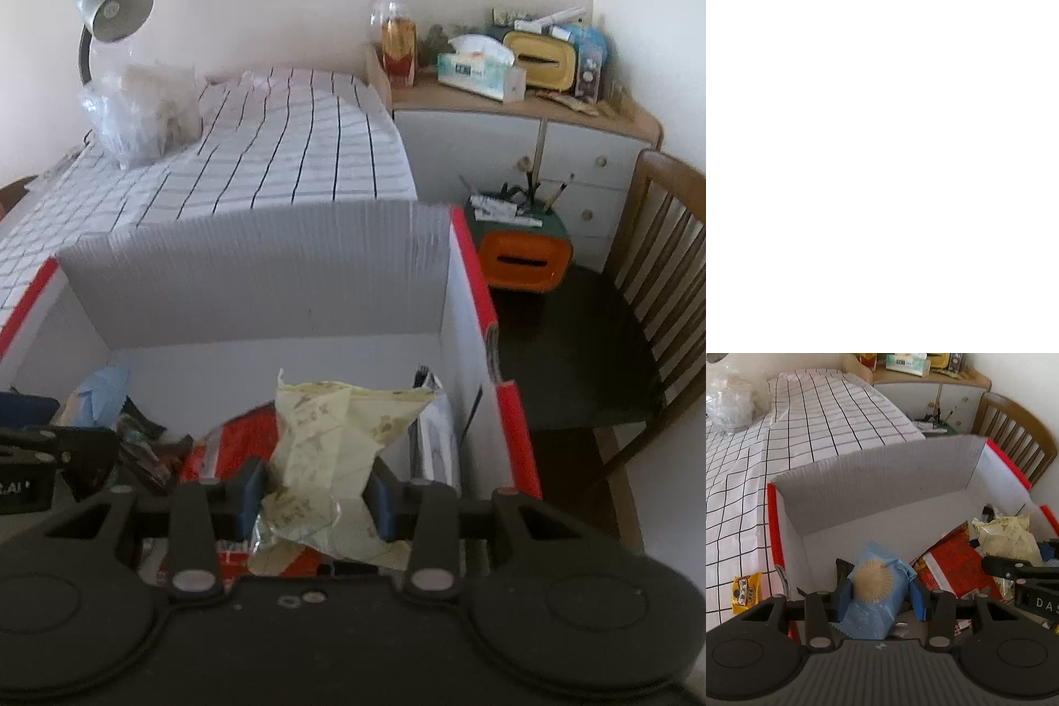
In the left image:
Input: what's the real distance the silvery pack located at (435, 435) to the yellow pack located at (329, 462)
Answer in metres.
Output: 0.093 metres
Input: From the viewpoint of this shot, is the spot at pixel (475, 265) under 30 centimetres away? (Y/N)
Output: Y
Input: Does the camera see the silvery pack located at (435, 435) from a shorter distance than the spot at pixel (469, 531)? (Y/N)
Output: N
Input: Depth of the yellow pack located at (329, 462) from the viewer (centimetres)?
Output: 11.9 centimetres
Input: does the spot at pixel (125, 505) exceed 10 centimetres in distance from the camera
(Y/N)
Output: N
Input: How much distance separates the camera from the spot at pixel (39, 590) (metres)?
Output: 0.039 metres
